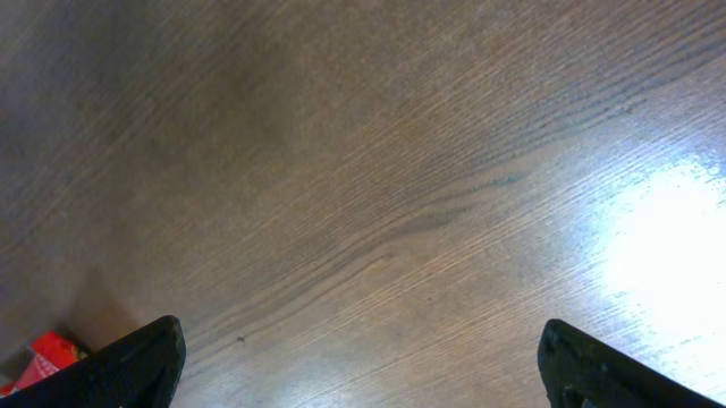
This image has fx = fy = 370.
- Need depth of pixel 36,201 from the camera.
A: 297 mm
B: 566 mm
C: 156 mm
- A
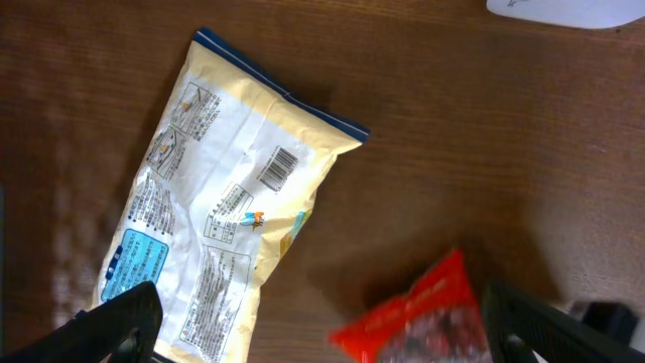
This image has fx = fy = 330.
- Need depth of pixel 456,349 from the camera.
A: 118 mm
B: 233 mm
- B
